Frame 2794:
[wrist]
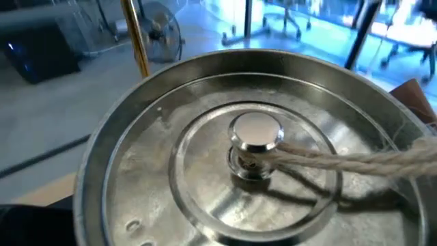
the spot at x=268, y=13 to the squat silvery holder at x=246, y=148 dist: 3.55 m.
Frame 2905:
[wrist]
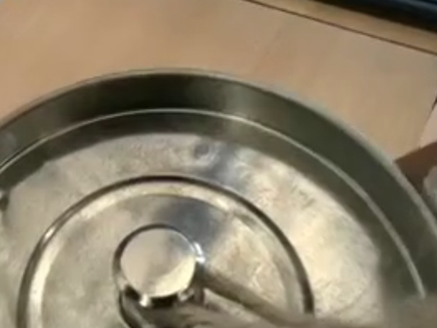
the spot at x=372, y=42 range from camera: 0.23 m.
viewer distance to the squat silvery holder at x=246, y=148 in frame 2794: 0.09 m.
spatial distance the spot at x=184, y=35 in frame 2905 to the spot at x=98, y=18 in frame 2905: 0.04 m.
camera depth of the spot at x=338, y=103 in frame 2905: 0.21 m.
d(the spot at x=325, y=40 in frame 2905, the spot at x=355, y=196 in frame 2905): 0.14 m.
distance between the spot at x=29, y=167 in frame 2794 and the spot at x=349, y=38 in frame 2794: 3.47 m.
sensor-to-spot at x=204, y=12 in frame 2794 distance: 3.53 m.
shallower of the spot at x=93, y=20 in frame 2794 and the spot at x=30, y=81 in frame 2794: The spot at x=30, y=81 in frame 2794.
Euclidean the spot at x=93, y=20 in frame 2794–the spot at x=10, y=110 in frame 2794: 1.90 m.
